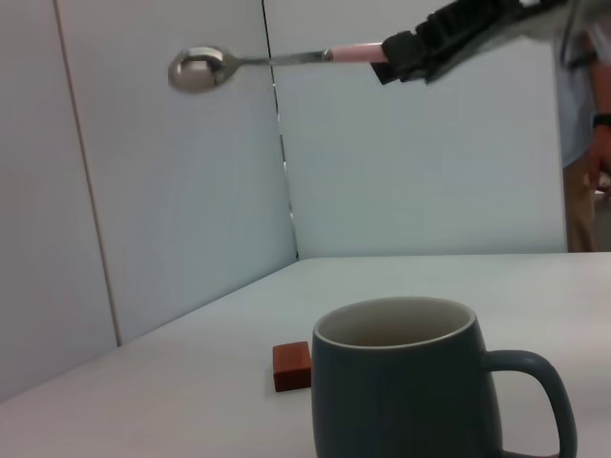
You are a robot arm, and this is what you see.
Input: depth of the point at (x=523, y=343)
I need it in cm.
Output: 46.6 cm.
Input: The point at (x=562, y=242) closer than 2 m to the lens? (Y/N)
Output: Y.
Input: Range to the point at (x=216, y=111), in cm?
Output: 78.5 cm.
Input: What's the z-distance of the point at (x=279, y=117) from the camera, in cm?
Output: 92.5 cm.
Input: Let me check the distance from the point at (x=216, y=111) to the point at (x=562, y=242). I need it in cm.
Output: 48.5 cm.
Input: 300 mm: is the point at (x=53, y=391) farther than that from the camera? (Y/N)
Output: Y.
